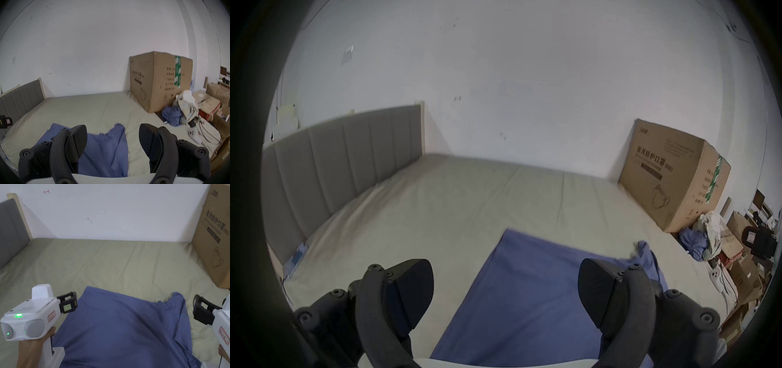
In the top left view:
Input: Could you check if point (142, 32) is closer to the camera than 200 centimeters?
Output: Yep
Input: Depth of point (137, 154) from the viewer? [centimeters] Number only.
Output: 30.7
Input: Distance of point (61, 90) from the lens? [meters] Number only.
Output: 1.088
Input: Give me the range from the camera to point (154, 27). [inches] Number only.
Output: 34.6
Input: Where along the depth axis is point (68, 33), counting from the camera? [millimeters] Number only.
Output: 803
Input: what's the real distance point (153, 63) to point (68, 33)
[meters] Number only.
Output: 1.200
